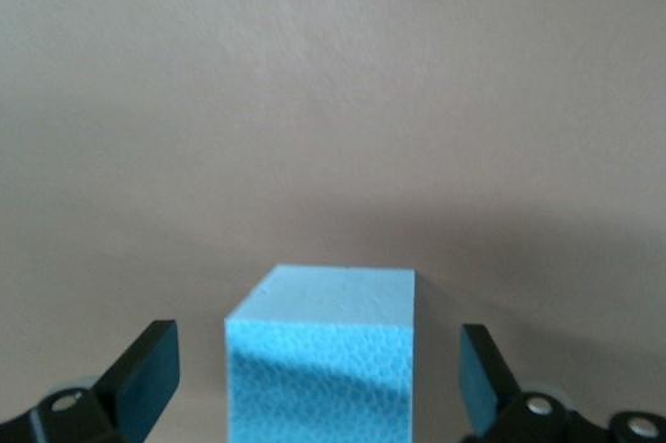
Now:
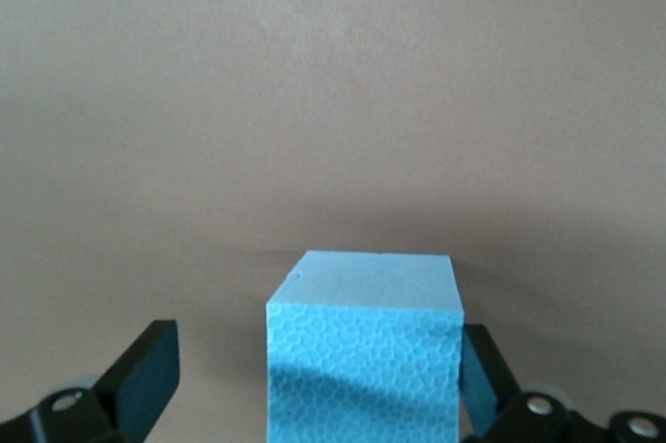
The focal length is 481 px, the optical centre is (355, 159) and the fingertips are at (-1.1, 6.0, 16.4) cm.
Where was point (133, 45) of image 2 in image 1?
[107, 70]
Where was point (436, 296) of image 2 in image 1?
[391, 312]
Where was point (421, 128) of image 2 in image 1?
[381, 145]
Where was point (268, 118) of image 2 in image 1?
[235, 138]
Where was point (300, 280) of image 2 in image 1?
[263, 296]
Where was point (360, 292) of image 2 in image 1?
[319, 308]
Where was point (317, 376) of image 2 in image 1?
[275, 390]
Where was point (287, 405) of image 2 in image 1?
[247, 418]
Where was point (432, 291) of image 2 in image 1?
[389, 307]
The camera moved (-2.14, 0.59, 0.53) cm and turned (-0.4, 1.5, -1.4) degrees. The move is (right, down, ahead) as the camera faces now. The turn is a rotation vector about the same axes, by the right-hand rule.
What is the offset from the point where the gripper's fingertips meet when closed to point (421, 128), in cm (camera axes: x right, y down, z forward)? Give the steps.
Match in image 1: (381, 145)
Lens distortion: small
With the camera's turn undone = (381, 145) rotated by (0.4, -1.5, 1.4) degrees = (369, 142)
Disparity in x = 369 - 421 = -52 px
Pixels from centre = 369 - 355 = 14 px
Depth = (focal length * move right - pixels from centre * move ahead) / disparity = (481 * (-2.14) - 14 * 0.53) / (-52) = (-1029.34 - 7.42) / (-52) = -1036.76 / (-52) = 19.9 cm
Right of the camera = (x - centre x) * depth / focal length = (421 - 355) * 19.9 / 481 = 2.7 cm
Down from the camera = (y - centre y) * depth / focal length = (128 - 159) * 19.9 / 481 = -1.3 cm
Offset = (right, down, depth) - fingertips = (2.7, -1.3, 19.9) - (-1.1, 6.0, 16.4) = (3.8, -7.3, 3.5) cm
Would the fingertips close on that exact spot? no
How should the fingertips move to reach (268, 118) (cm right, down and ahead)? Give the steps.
Match in image 1: (235, 138)
Lens distortion: small
With the camera's turn undone = (235, 138) rotated by (0.4, -1.5, 1.4) degrees = (222, 131)
Disparity in x = 222 - 268 = -46 px
Pixels from centre = 222 - 355 = -133 px
Depth = (focal length * move right - pixels from centre * move ahead) / disparity = (481 * (-2.14) - (-133) * 0.53) / (-46) = (-1029.34 - (-70.49)) / (-46) = -958.85 / (-46) = 20.8 cm
Right of the camera = (x - centre x) * depth / focal length = (268 - 355) * 20.8 / 481 = -3.8 cm
Down from the camera = (y - centre y) * depth / focal length = (118 - 159) * 20.8 / 481 = -1.8 cm
Offset = (right, down, depth) - fingertips = (-3.8, -1.8, 20.8) - (-1.1, 6.0, 16.4) = (-2.7, -7.8, 4.4) cm
Would the fingertips close on that exact spot? no
